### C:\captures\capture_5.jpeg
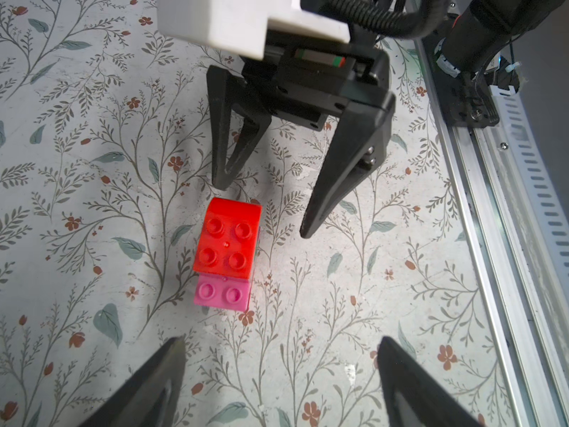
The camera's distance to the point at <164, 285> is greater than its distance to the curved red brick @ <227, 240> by 55 mm.
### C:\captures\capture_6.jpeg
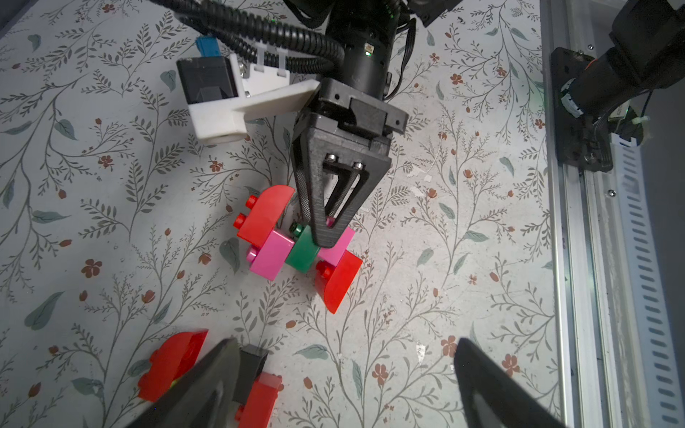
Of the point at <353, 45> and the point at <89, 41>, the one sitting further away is the point at <89, 41>.
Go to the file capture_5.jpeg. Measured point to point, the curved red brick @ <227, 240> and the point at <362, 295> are 146 mm apart.
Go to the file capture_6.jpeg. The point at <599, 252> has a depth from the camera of 287 mm.
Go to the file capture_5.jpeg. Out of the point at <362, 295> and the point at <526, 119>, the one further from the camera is the point at <526, 119>.
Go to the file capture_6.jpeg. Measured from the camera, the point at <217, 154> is 275 mm away.
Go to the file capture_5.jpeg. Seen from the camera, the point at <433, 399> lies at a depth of 65 mm.
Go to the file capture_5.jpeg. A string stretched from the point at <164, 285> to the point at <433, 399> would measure 207 mm.
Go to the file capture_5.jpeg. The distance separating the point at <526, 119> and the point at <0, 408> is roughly 617 mm.
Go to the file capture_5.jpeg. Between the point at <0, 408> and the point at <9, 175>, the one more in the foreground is the point at <0, 408>.
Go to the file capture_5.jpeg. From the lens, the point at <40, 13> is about 291 mm away.
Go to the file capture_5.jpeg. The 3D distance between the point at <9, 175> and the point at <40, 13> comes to 218 mm.
